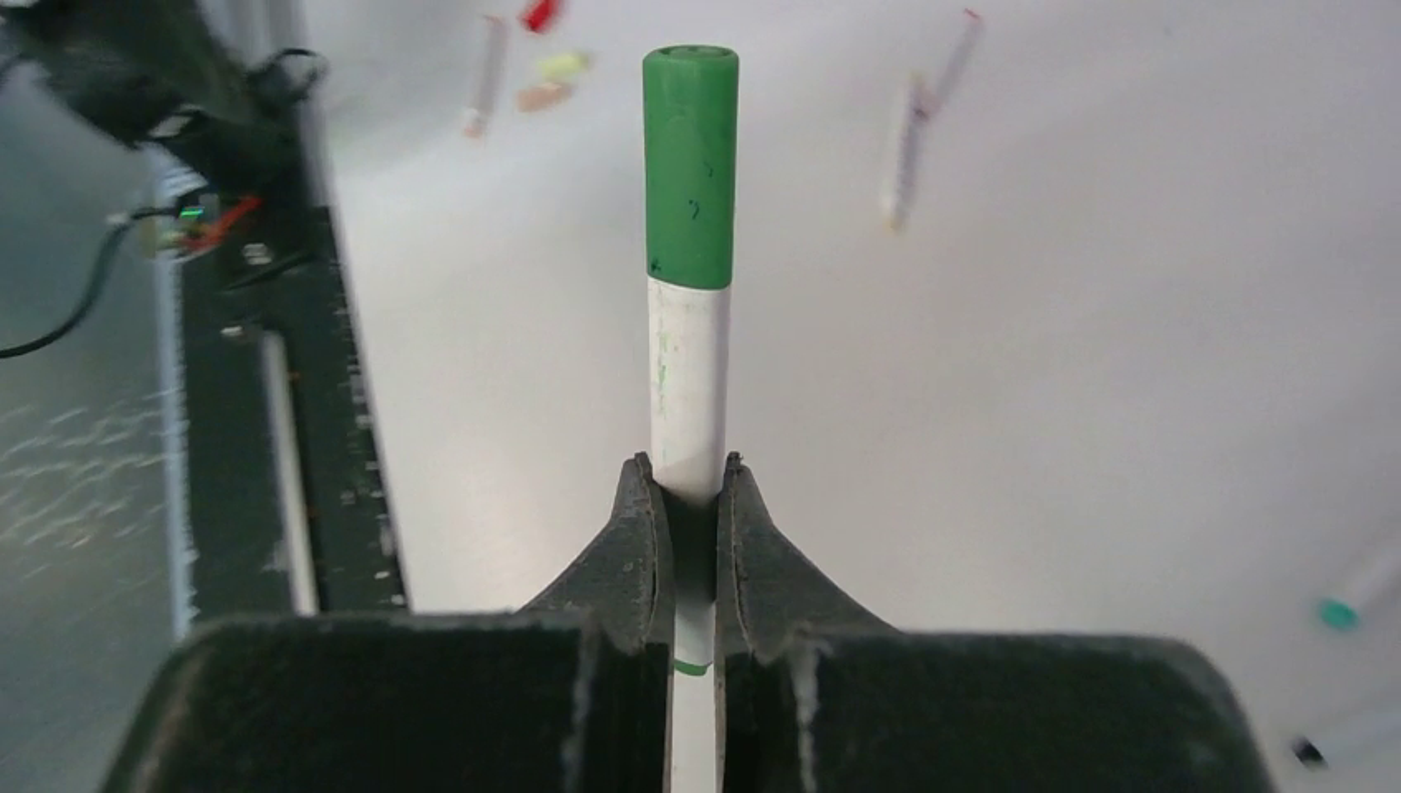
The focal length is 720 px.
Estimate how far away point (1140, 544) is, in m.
0.316
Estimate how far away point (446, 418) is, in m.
0.409
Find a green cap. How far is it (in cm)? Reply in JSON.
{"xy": [688, 73], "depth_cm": 9.4}
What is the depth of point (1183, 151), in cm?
38.7
